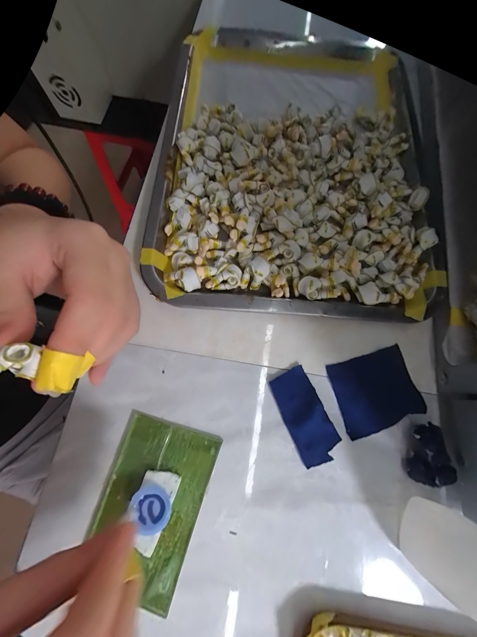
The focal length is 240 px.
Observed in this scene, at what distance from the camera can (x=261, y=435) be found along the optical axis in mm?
188

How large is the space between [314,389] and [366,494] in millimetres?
81

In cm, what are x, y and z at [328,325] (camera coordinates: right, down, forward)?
(7.4, 0.6, 20.1)

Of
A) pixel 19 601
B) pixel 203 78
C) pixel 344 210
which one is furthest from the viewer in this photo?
pixel 203 78

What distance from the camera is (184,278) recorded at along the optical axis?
19.5 cm

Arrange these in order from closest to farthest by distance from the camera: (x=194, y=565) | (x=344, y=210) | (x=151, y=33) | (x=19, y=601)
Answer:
1. (x=19, y=601)
2. (x=194, y=565)
3. (x=344, y=210)
4. (x=151, y=33)

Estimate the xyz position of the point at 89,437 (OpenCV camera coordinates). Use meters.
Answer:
(-0.112, 0.089, 0.182)

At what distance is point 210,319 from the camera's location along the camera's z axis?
201mm

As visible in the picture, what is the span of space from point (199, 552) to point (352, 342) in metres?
0.191

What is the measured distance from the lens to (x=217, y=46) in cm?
28.3

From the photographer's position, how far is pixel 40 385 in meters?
0.096

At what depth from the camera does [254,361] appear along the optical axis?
0.203m

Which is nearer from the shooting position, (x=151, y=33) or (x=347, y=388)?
(x=347, y=388)

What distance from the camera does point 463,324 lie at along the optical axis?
19.4 cm

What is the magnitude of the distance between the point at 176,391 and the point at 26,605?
4.66 inches

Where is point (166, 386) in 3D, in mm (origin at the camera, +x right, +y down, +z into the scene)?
(-58, 55, 197)

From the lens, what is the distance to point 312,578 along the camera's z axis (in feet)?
0.537

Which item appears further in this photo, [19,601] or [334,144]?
[334,144]

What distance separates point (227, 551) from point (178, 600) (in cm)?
4.1

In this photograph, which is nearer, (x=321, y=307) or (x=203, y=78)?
(x=321, y=307)

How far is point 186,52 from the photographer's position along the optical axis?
274 millimetres

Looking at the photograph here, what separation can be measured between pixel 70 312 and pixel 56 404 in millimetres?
290

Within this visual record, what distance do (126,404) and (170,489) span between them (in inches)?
2.70
